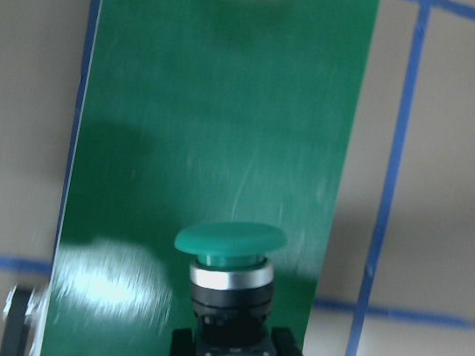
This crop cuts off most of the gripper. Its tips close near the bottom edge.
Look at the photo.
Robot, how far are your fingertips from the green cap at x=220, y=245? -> 50 millimeters
